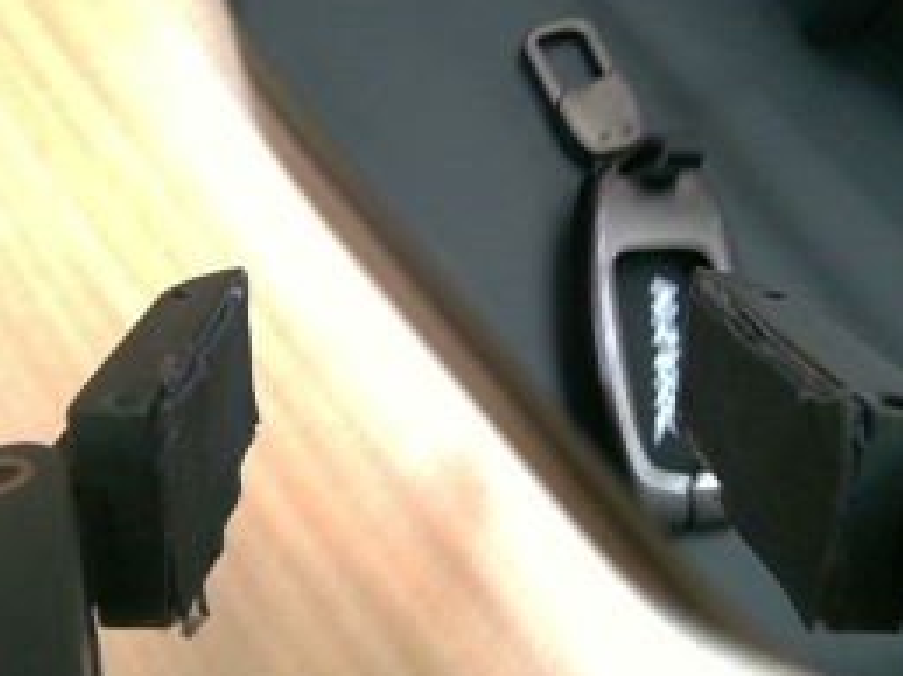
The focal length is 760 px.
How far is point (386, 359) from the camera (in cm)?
19.0
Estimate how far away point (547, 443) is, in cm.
18.5
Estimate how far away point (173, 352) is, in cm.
7.8
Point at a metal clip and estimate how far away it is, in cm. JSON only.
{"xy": [596, 103], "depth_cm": 20.9}
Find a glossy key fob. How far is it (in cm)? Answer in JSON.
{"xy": [652, 225], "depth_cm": 18.3}
